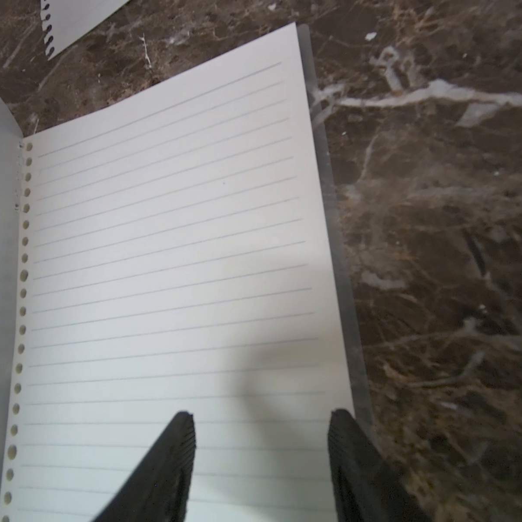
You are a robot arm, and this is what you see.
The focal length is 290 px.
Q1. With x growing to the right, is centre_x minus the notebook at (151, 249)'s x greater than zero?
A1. yes

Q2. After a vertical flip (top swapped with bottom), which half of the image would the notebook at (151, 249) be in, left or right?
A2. left

